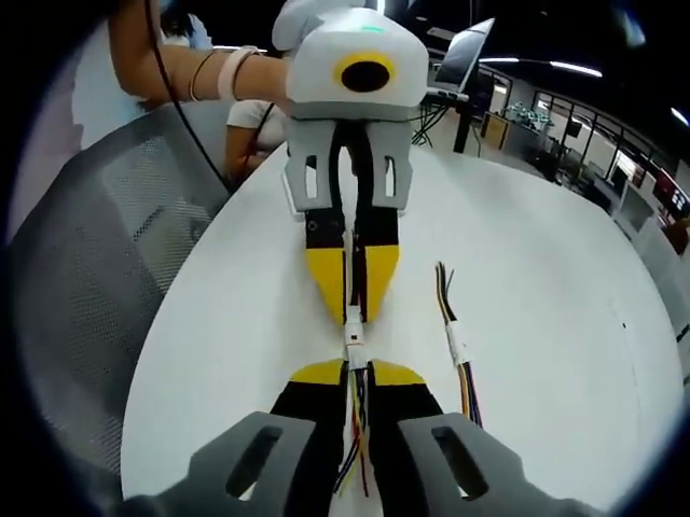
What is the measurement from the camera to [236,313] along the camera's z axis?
6.26 inches

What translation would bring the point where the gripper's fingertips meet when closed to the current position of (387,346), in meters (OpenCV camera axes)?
(0.013, 0.003, 0.021)

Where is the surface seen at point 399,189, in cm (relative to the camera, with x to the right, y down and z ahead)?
(2.8, -4.4, 13.1)

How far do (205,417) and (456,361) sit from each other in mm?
176

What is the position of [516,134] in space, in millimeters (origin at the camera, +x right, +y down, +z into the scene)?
(3141, -2449, 2983)

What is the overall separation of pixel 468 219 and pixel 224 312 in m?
0.292

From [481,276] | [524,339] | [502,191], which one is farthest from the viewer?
[502,191]

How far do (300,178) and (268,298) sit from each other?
0.323ft

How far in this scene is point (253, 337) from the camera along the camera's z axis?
5.79 inches

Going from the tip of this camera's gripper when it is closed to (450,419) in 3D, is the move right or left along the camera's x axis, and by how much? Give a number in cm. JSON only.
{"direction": "right", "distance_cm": 2.2}

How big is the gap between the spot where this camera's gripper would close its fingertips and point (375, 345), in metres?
0.022

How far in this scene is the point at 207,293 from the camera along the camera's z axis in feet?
0.556

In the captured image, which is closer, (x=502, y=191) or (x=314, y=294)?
(x=314, y=294)

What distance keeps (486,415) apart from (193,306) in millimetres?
243

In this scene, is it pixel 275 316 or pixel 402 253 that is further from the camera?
pixel 402 253

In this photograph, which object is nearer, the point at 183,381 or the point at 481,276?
the point at 183,381

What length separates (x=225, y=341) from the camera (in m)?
0.142

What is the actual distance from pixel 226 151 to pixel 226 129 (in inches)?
2.81

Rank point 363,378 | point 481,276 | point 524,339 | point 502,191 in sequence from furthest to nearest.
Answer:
point 502,191 → point 481,276 → point 524,339 → point 363,378

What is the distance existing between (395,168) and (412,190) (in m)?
0.193

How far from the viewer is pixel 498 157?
292.8cm

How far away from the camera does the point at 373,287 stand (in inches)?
5.25

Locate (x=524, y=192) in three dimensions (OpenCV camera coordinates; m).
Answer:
(0.372, -0.151, 0.373)

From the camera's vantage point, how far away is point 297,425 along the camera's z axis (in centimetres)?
5.9

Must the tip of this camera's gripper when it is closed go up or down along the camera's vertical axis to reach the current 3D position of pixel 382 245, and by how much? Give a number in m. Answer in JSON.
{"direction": "up", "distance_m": 0.065}

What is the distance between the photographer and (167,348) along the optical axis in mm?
128

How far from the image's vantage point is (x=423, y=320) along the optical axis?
16.4 centimetres
